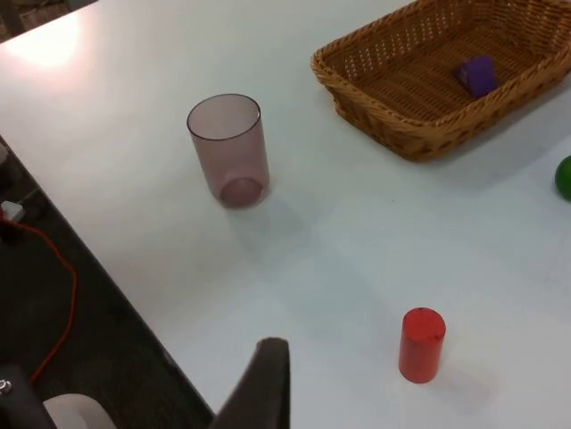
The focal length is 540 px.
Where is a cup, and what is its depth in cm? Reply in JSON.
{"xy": [227, 147], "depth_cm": 48.9}
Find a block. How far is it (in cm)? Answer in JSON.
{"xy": [477, 75], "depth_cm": 61.2}
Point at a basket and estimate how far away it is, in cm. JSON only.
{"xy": [393, 125], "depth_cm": 52.1}
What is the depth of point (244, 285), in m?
0.489
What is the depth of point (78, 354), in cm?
138.0
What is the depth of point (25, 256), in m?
1.630
